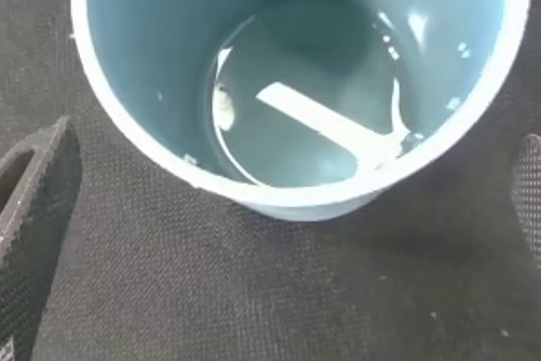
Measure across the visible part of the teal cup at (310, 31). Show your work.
Physical size: about 8.9 cm
Edges: (75, 31), (521, 31)
Size in the image = 521 - 75 = 446 px
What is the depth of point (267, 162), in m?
0.18
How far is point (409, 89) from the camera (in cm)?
17.2
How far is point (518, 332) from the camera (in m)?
0.18
